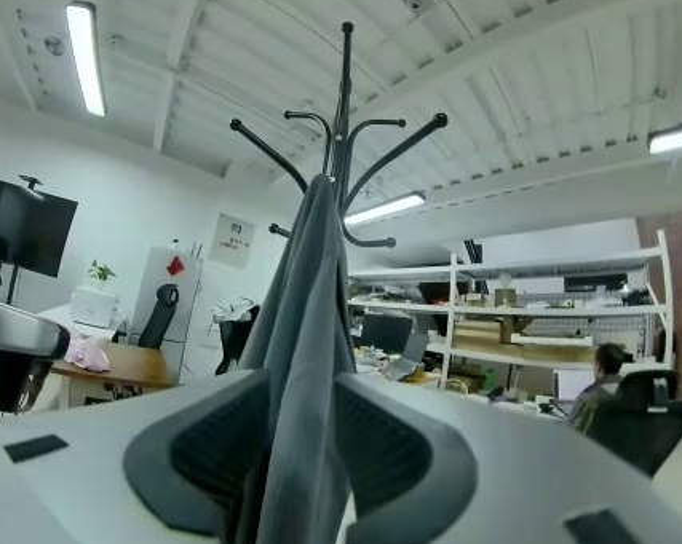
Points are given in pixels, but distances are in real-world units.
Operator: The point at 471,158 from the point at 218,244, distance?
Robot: 2.96 m
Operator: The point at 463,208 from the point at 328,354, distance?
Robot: 3.41 m
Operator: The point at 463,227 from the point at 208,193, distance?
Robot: 3.38 m
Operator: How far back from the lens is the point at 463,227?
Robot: 3.10 m
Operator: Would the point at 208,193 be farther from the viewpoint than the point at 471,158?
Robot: Yes
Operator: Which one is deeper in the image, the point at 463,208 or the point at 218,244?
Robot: The point at 463,208
